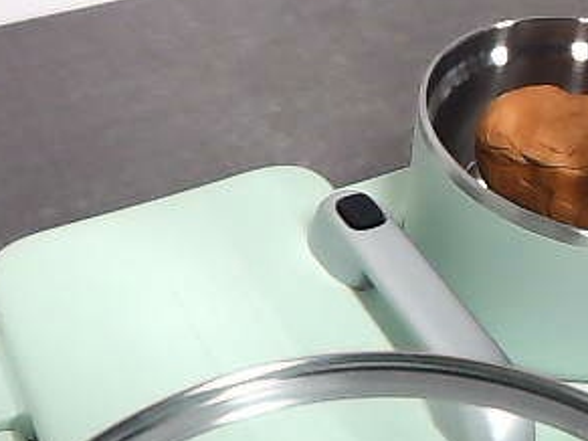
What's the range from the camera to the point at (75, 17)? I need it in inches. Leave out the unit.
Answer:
27.9
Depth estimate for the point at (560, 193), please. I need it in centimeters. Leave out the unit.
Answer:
39.6
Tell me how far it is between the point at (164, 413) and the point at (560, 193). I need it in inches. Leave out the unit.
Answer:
10.6
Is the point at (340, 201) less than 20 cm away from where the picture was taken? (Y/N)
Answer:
N
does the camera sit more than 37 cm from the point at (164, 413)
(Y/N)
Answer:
N
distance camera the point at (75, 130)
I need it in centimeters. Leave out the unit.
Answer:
60.9
